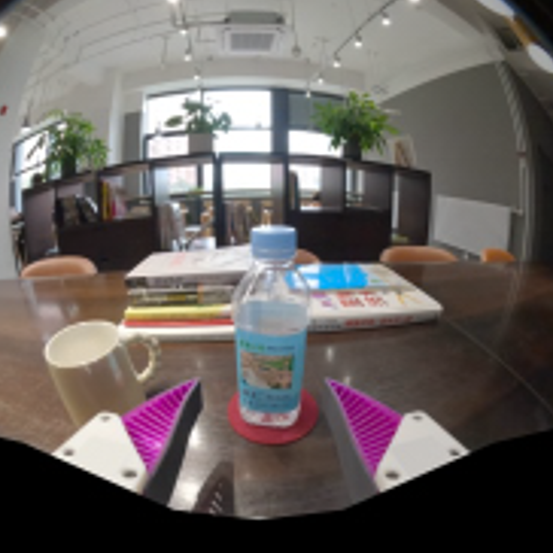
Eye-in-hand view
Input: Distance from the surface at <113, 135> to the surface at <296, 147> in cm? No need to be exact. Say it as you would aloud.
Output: four hundred eight centimetres
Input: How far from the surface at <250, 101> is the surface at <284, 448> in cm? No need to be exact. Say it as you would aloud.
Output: six hundred thirty-seven centimetres
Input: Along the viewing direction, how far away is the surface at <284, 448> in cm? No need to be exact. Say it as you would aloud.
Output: nineteen centimetres
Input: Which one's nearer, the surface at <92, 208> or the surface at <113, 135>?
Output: the surface at <92, 208>
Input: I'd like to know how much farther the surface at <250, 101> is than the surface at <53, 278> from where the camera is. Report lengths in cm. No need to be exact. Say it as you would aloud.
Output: four hundred forty-one centimetres
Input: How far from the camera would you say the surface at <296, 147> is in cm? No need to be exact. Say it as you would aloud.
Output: five hundred fifty-three centimetres
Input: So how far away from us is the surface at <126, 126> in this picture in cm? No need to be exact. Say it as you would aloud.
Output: four hundred fifty-four centimetres
